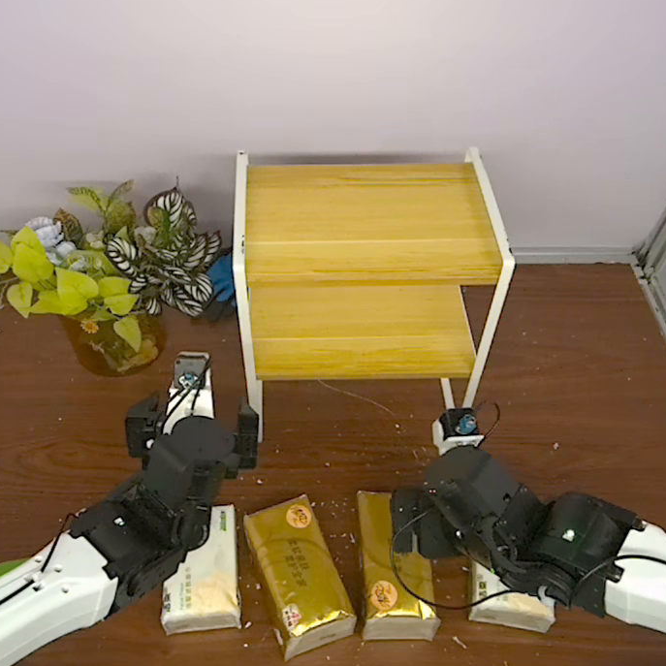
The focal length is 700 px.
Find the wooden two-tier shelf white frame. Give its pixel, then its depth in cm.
(358, 273), 76.4 cm
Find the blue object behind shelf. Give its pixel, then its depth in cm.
(224, 289), 115.4 cm
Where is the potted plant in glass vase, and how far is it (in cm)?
(113, 264), 85.0 cm
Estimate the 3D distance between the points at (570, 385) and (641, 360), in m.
0.146
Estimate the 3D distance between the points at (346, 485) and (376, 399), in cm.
14.5
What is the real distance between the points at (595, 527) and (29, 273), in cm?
71.8
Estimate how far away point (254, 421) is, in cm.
74.7
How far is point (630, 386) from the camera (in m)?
1.073
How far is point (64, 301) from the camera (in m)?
0.899
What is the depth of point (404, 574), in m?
0.806
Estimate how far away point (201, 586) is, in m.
0.814
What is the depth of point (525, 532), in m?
0.589
